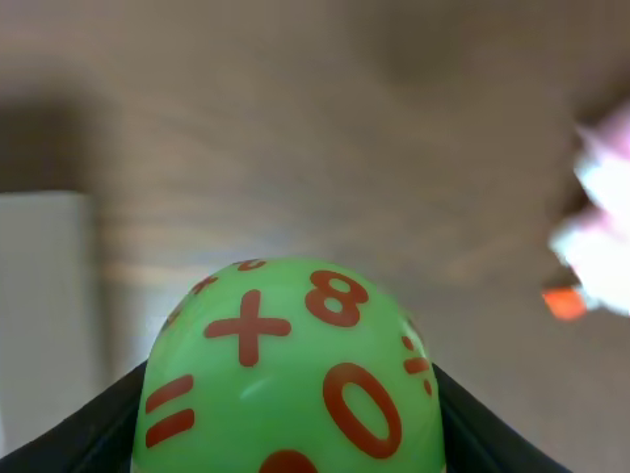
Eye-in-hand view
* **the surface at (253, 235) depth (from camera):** 0.296 m
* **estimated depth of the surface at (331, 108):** 0.283 m
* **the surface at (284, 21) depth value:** 0.278 m
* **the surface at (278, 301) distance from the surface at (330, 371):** 0.015 m
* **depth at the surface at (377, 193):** 0.288 m
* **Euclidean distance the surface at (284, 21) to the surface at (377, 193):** 0.129 m
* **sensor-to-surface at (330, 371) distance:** 0.063 m
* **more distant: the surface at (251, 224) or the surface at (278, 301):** the surface at (251, 224)
